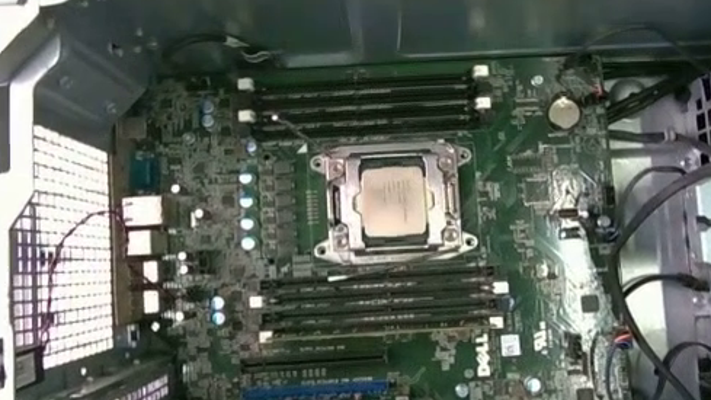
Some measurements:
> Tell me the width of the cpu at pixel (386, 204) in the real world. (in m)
~0.041 meters.
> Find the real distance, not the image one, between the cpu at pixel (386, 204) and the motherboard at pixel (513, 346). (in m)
~0.120 meters.
